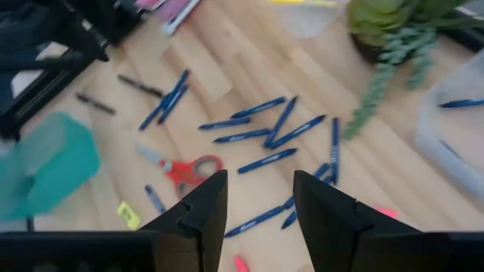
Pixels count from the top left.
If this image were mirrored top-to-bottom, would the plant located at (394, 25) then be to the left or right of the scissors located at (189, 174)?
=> right
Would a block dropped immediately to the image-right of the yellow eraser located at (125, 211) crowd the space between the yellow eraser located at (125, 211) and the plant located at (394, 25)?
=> yes
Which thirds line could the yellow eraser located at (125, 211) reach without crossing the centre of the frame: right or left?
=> left
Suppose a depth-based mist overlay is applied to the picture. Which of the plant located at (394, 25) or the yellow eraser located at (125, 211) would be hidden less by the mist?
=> the plant
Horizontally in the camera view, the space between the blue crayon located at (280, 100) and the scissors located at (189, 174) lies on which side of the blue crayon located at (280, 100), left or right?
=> left
